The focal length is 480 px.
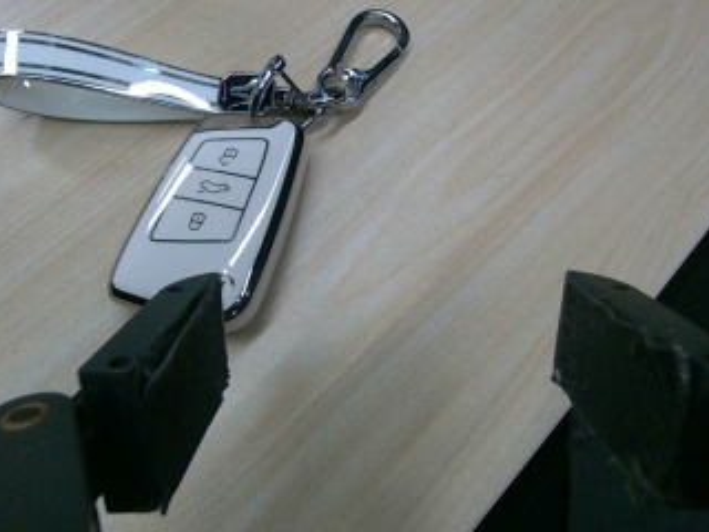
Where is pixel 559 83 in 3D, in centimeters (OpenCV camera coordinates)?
(7.1, -6.3, 16.6)

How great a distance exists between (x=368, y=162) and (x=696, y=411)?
111 millimetres

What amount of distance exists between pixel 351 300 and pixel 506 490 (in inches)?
2.50

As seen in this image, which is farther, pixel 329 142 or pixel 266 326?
pixel 329 142

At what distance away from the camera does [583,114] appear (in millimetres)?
161

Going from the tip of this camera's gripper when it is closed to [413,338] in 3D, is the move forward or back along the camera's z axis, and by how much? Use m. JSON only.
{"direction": "forward", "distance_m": 0.019}

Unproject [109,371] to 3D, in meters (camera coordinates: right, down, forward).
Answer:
(-0.031, 0.013, 0.061)

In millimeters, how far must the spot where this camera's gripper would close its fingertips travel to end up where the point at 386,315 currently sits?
22

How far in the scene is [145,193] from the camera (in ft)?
0.48

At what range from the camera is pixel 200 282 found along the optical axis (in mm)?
86

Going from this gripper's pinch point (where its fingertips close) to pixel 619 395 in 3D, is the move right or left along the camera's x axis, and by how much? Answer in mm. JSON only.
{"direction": "right", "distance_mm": 34}

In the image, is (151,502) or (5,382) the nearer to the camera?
(151,502)

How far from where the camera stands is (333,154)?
0.15 m

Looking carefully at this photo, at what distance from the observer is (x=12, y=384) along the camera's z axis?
0.13m

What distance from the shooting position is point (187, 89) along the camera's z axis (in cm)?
14.9

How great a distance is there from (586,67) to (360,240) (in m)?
0.10

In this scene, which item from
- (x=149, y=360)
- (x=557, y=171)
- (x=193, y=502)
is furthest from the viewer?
(x=557, y=171)

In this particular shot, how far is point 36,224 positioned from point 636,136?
0.19 m

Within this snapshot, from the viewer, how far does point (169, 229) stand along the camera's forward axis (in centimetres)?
12.6

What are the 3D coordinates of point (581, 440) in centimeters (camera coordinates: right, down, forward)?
(6.0, 4.6, 12.7)

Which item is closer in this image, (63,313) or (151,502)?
(151,502)

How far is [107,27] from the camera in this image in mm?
171

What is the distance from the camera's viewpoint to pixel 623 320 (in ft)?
0.25

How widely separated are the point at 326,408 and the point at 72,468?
0.08 meters

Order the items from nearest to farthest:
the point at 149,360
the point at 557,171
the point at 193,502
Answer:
the point at 149,360 < the point at 193,502 < the point at 557,171

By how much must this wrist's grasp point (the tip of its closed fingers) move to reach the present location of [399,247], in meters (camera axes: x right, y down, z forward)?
(0.004, -0.013, 0.029)

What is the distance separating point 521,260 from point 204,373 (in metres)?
0.10
